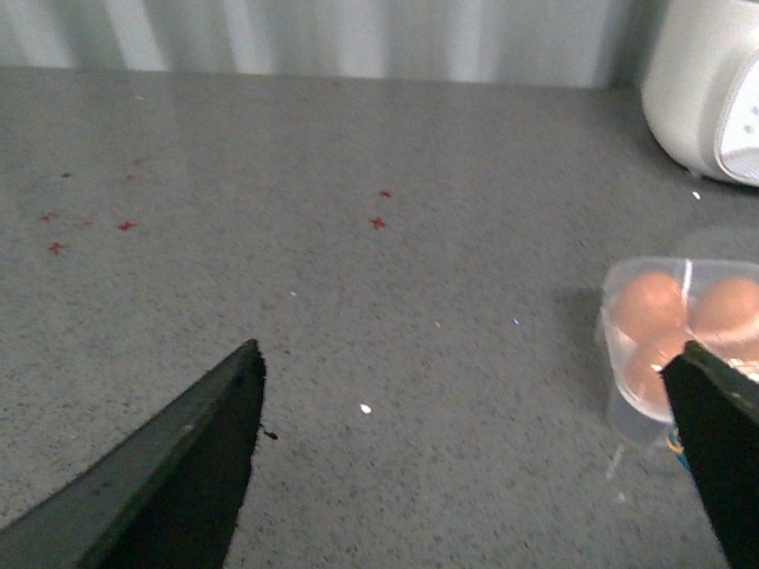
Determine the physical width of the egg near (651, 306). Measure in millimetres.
The egg near (651, 306): about 38 mm.

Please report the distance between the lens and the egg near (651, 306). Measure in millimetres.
308 mm or so.

